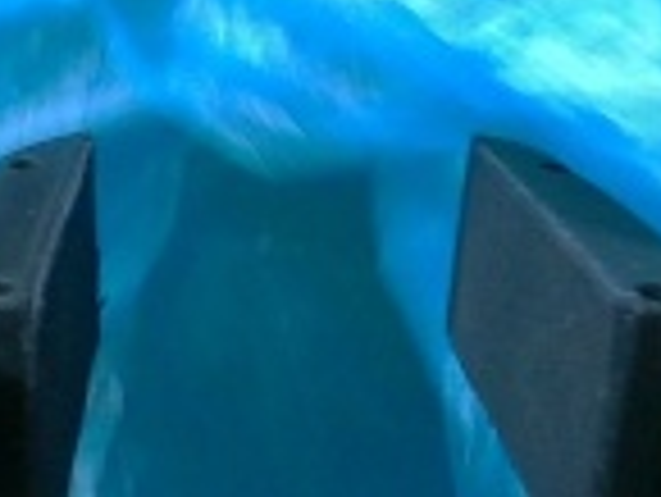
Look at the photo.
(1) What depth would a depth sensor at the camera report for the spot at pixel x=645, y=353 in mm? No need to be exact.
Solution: 78mm.
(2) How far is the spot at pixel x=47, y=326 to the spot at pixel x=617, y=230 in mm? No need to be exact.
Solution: 48mm.
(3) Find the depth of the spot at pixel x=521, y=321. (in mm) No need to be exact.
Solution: 93mm.
